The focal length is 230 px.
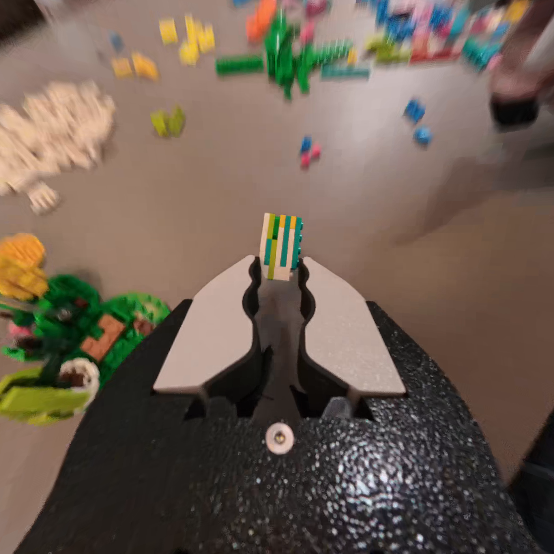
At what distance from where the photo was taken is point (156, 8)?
272 millimetres

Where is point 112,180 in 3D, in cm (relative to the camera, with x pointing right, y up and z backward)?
(-14.2, 8.4, -20.1)

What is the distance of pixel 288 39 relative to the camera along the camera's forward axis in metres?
0.245

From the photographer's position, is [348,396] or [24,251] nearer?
[348,396]

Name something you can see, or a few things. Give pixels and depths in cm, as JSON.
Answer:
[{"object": "grey worktop", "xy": [209, 185], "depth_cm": 19.6}, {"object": "green brick model", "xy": [75, 326], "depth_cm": 15.0}]

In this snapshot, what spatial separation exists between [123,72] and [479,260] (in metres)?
0.371

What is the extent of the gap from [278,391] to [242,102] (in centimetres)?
25.3

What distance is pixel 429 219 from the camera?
0.583 feet

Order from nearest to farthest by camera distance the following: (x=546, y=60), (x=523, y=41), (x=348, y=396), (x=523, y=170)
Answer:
(x=348, y=396)
(x=546, y=60)
(x=523, y=41)
(x=523, y=170)

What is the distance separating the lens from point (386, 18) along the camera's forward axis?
245 mm

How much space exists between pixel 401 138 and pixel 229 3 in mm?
265

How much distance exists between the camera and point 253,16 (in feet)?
0.855

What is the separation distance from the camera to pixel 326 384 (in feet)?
0.222

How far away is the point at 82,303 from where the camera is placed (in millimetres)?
154

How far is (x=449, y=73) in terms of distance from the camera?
0.223 meters

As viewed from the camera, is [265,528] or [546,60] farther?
[546,60]

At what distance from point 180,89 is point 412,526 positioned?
1.056 ft

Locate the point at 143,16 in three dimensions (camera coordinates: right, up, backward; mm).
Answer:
(-154, 301, -268)
